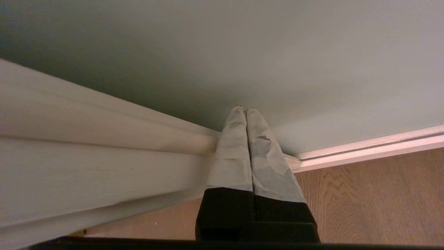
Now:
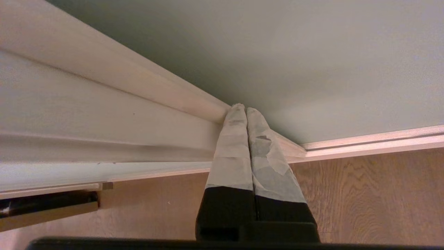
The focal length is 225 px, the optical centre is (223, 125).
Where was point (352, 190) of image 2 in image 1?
[332, 199]
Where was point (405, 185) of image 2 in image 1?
[381, 191]
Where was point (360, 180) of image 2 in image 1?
[339, 189]
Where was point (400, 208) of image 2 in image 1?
[378, 214]
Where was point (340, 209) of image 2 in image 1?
[323, 218]
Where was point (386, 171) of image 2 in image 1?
[363, 178]
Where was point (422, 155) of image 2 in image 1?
[394, 161]
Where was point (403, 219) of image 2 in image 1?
[382, 225]
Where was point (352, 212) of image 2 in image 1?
[334, 221]
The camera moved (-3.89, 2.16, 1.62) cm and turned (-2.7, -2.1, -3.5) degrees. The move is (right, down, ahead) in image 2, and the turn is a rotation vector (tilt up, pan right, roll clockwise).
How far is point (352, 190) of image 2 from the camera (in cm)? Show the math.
Match in image 1: (332, 199)
Lens distortion: small
Corrected for the turn = (332, 199) rotated by (2.7, 2.1, 3.5) degrees = (336, 195)
Parallax in x = 336 − 352 = -16 px
Pixels from centre = 336 − 223 = 113 px
Depth = (focal length × move right − pixels from centre × move ahead) / parallax = (225 × (-3.89) − 113 × 1.62) / (-16) = (-875.25 − 183.06) / (-16) = -1058.31 / (-16) = 66.1 cm
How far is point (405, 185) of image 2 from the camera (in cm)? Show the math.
Match in image 1: (381, 191)
Lens distortion: small
Corrected for the turn = (381, 191) rotated by (2.7, 2.1, 3.5) degrees = (387, 191)
Parallax in x = 387 − 405 = -18 px
Pixels from centre = 387 − 223 = 164 px
Depth = (focal length × move right − pixels from centre × move ahead) / parallax = (225 × (-3.89) − 164 × 1.62) / (-18) = (-875.25 − 265.68) / (-18) = -1140.93 / (-18) = 63.4 cm
